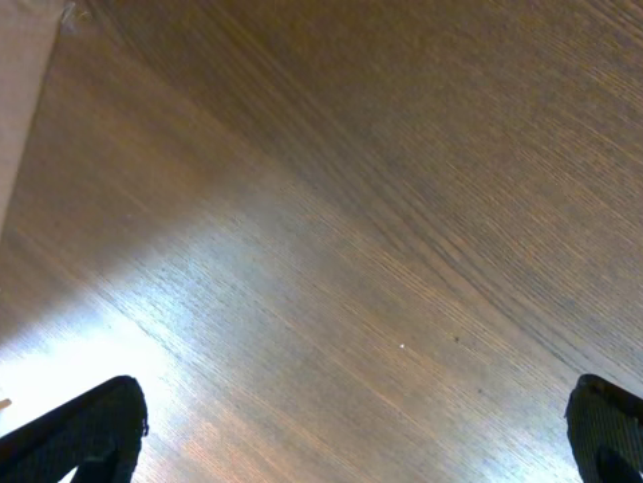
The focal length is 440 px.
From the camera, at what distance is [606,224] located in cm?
23.3

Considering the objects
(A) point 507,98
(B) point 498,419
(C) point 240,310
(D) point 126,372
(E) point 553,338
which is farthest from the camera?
(D) point 126,372

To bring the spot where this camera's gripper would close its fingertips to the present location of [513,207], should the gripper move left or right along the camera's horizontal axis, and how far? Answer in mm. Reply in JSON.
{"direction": "right", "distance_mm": 107}

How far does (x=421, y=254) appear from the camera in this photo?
0.918ft

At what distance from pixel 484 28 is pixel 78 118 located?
0.307 metres

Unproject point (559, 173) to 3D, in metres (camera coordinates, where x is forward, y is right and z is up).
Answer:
(0.236, 0.136, 0.039)

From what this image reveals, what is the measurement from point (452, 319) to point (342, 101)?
0.521 ft

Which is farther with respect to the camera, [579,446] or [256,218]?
[256,218]

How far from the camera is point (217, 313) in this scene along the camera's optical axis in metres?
0.357

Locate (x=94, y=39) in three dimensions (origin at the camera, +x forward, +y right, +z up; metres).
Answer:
(0.332, -0.165, 0.147)

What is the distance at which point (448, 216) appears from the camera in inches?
10.50

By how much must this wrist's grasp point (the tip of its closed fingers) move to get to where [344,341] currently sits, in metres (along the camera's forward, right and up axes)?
(0.224, 0.010, -0.039)

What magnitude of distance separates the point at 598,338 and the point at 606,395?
211 mm

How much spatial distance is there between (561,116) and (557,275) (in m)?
0.093

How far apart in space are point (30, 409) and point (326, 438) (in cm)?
35.2

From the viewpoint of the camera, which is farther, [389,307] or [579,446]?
[389,307]

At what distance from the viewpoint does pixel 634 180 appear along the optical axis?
222 mm

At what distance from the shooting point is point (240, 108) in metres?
0.301

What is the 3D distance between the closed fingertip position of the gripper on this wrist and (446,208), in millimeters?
192

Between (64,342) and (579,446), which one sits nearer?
(579,446)

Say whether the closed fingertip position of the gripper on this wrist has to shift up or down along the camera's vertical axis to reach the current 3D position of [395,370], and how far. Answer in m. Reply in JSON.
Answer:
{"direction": "down", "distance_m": 0.059}

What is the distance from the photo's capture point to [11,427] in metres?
0.519

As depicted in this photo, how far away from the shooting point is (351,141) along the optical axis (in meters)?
0.278

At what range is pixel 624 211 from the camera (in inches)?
8.97

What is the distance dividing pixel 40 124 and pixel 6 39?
0.068m

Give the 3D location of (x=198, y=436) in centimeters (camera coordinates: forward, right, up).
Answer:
(40.6, -11.1, -17.8)

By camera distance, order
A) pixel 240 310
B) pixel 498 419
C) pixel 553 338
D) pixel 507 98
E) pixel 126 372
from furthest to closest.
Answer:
1. pixel 126 372
2. pixel 240 310
3. pixel 498 419
4. pixel 553 338
5. pixel 507 98
